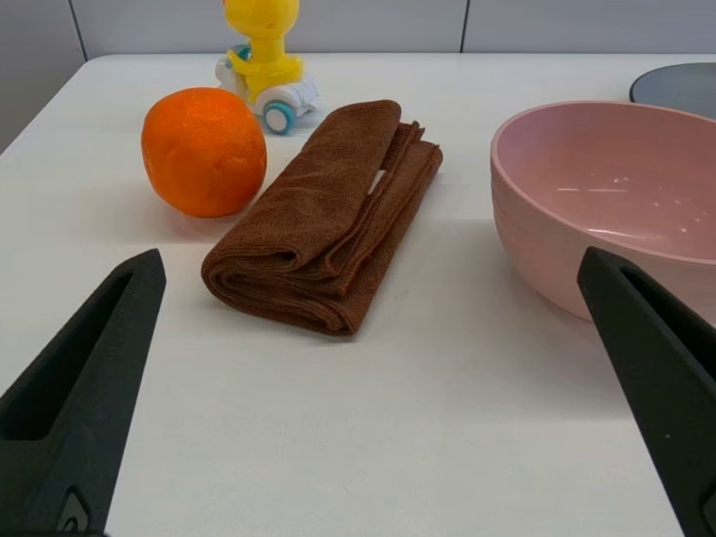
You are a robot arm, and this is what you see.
Depth of the folded brown cloth at (325, 217) from the viewer? Give it in millimetres. Answer in JSON.

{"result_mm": 297}

What distance is the yellow duck at (266, 47) from the camera at? Give it in millimetres. Answer in JSON.

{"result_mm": 420}

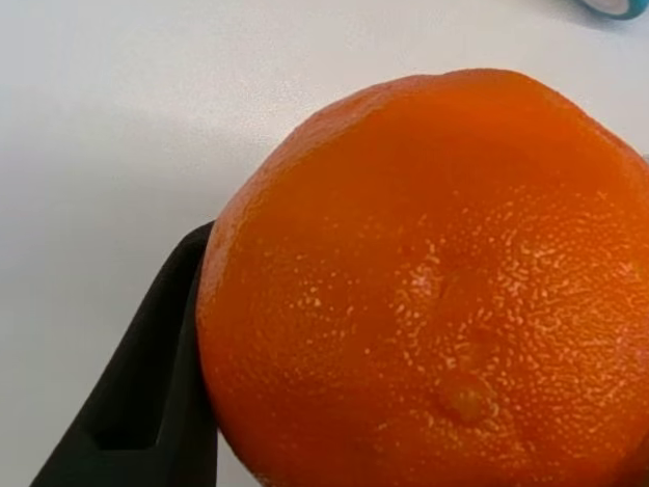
Depth of the spot at (160, 64) from the viewer? Give it in millimetres. Answer in JSON.

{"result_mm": 184}

What distance is the spot at (637, 373) from the camera at? Give it in millimetres. Answer in JSON.

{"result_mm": 74}

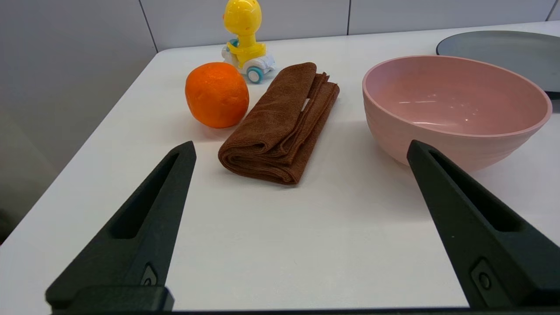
Depth of the spot at (447, 240) from the viewer? Give it in millimetres. Answer in JSON.

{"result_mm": 93}

What distance is the folded brown cloth at (280, 122) from the camera at? Give it in millimetres. Answer in JSON.

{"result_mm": 299}

